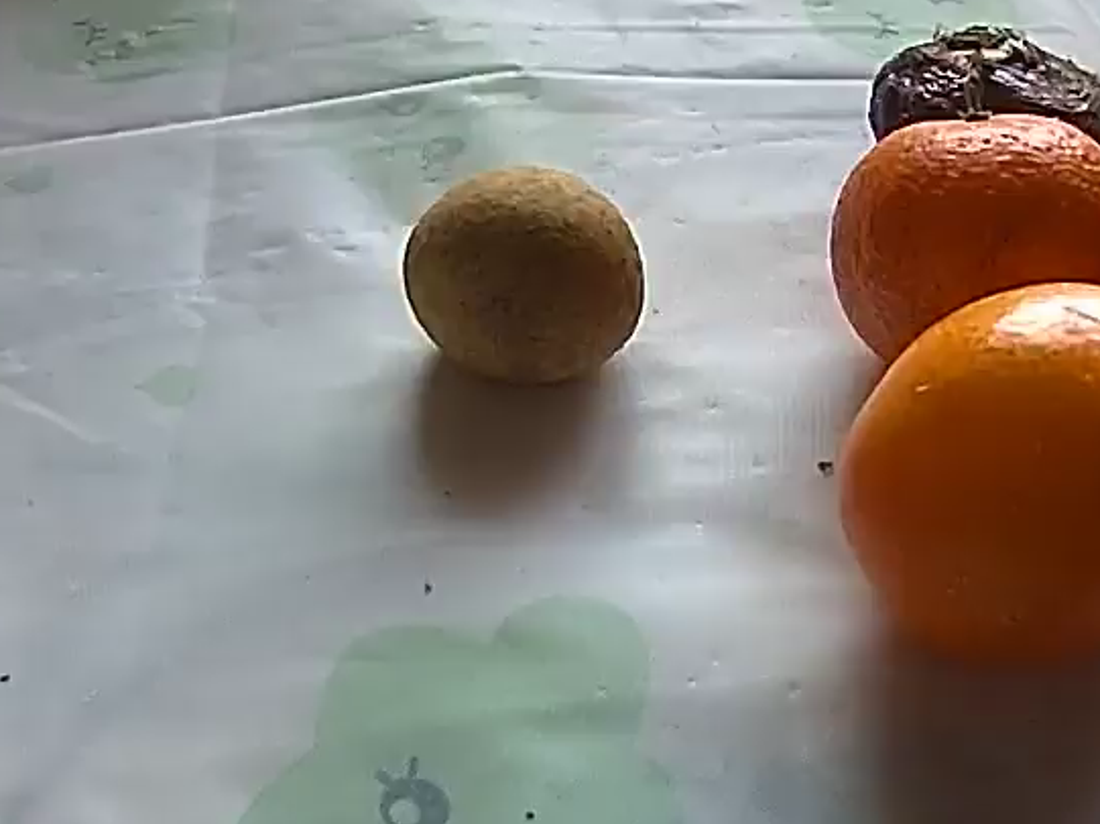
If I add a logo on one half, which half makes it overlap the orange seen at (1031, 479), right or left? right
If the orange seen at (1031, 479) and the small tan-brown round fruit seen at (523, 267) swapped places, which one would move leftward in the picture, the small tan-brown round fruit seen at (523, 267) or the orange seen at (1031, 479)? the orange
